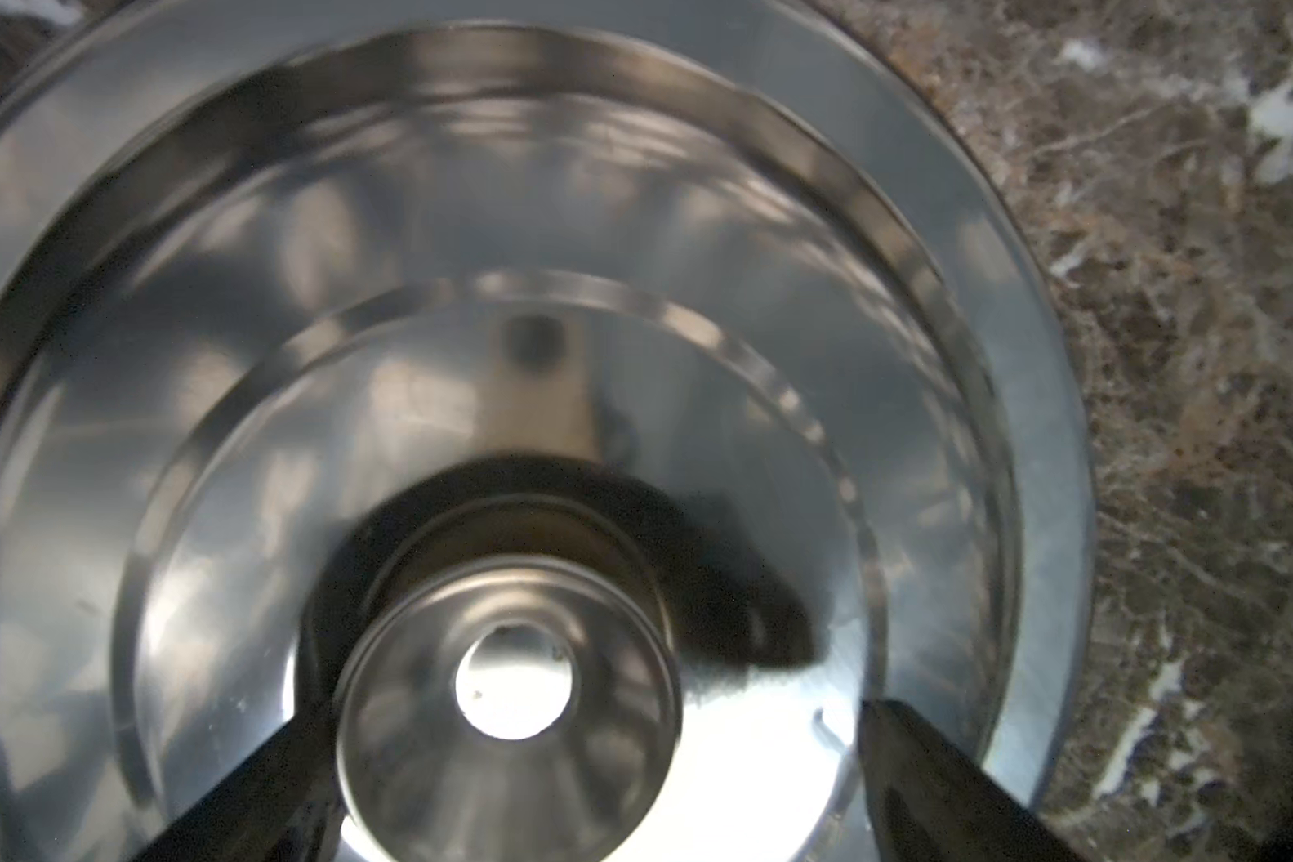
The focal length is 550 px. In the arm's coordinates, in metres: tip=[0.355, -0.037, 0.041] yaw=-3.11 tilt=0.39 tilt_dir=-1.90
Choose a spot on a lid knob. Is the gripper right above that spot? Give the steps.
Lid knob: at (510, 776)
Going straight down, the gripper lands at: (602, 715)
Error right in the picture ≈ -0.015 m
Error up in the picture ≈ -0.011 m
Picture right, in the arm's axes = (cos(yaw), sin(yaw)) = (cos(-3.11), sin(-3.11)) = (-1.000, -0.032)
Picture up, in the arm's axes = (-sin(yaw), cos(yaw)) = (0.032, -1.000)
Move = error right × picture right + error up × picture up = -0.015 × (-1.000, -0.032) + (-0.011) × (0.032, -1.000) = (0.015, 0.011) m
New position = tip + move = (0.355, -0.037) + (0.015, 0.011) = (0.370, -0.026) m
Length of the move = √(0.015² + 0.011²) = 0.019 m
Lined up (within 0.02 m)? 0.019 < 0.02, so yes
